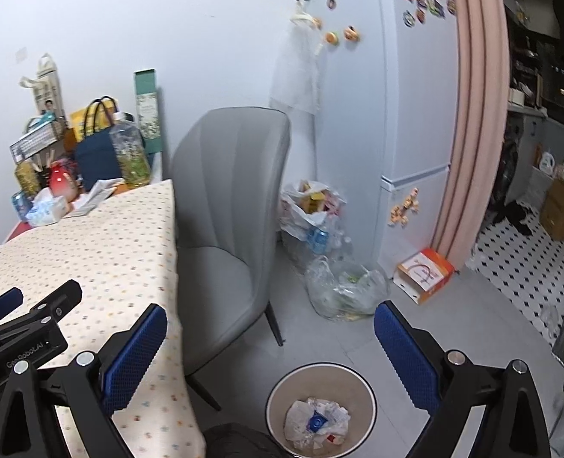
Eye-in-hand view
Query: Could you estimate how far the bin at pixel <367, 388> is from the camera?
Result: roughly 0.481 metres
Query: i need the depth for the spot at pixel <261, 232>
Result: roughly 0.601 metres
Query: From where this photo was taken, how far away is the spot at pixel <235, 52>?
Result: roughly 0.934 metres
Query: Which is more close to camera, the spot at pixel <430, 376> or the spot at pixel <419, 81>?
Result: the spot at pixel <430, 376>
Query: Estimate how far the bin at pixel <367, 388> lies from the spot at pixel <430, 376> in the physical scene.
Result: roughly 0.539 metres
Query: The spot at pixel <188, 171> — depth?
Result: roughly 0.809 metres
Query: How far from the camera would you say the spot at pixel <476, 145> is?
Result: roughly 0.857 metres
